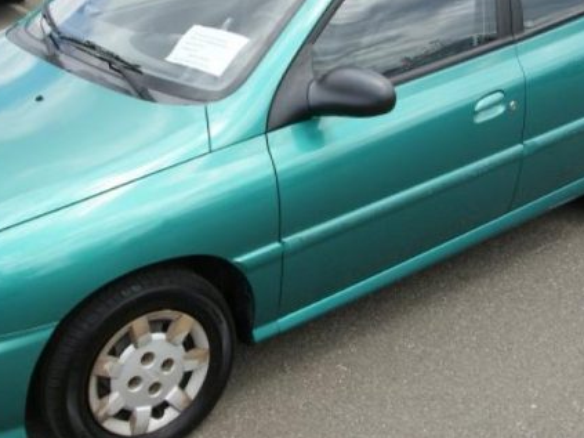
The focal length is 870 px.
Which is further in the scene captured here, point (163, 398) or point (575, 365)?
point (575, 365)

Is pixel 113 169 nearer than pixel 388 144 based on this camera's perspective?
Yes

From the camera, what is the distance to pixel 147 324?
8.34 ft

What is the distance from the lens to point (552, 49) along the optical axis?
11.1ft

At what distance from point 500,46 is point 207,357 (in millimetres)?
1586

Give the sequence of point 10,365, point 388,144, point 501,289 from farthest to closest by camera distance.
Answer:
point 501,289 → point 388,144 → point 10,365

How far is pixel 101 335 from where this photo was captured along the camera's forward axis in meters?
2.43

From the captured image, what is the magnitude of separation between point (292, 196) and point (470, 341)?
1.05m

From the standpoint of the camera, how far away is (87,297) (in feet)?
7.82

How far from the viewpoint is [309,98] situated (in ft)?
8.75

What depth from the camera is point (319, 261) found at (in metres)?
2.87

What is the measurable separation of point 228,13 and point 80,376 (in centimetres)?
131

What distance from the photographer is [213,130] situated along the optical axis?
2583mm

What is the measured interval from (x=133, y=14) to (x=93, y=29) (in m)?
0.16

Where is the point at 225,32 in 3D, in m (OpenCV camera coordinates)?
(-0.22, -0.62, 2.87)

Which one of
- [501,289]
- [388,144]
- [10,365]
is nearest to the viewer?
[10,365]

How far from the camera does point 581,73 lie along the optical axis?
11.4ft

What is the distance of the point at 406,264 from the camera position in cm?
321

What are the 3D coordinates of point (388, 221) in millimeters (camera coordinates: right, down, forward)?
(330, 8, 3009)

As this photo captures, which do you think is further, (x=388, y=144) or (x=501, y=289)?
(x=501, y=289)

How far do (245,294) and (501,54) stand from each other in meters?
1.34

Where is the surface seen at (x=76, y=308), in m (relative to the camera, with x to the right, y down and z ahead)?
(-0.60, 0.25, 2.39)

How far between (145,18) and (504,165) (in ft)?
4.76
